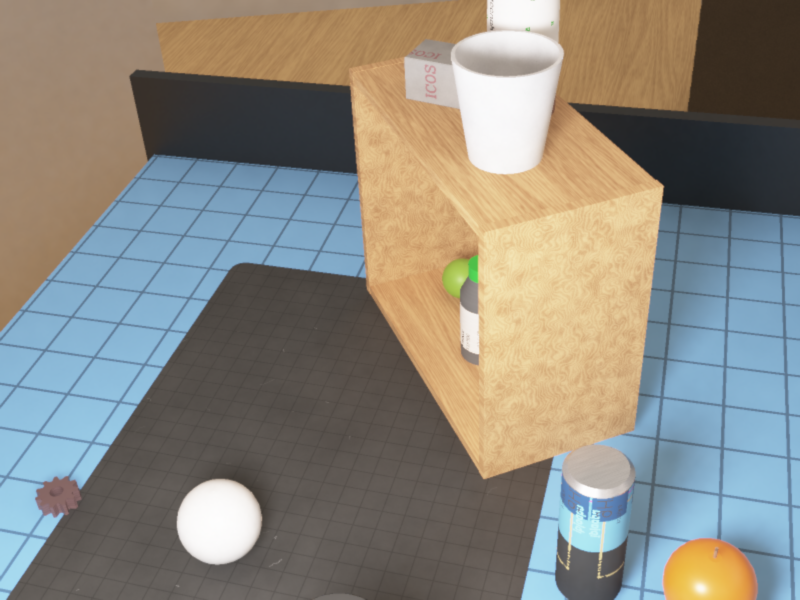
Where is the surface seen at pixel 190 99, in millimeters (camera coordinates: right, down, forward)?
(-271, -259, 1386)

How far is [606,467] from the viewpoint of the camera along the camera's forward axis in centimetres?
78.1

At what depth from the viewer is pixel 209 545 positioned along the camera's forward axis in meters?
0.855

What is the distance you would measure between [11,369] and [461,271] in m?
0.477

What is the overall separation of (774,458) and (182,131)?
856mm

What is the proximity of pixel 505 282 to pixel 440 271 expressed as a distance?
36.3 centimetres

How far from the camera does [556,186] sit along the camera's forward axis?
84.4 cm

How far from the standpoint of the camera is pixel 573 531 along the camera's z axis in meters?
0.797

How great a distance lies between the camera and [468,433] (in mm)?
990

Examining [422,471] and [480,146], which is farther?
[422,471]

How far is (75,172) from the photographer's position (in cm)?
201.2

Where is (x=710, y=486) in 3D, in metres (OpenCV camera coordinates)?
(0.272, 0.163, 0.939)

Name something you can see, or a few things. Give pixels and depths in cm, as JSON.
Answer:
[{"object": "gear", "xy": [58, 496], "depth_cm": 94.7}, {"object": "can", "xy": [593, 522], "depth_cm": 78.1}]

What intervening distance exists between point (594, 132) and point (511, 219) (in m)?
0.153

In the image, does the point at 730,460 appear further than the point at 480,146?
Yes

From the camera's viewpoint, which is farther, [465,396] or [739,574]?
[465,396]

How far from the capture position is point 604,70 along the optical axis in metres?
3.249

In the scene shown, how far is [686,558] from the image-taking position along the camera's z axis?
0.805m
